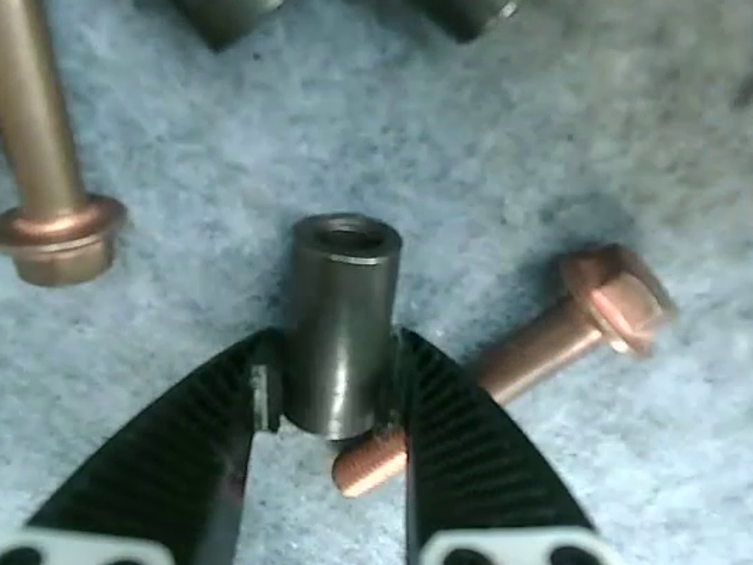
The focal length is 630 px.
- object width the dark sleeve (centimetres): 1.8
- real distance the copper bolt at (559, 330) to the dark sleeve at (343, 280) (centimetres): 3.7
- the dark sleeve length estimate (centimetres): 4.0
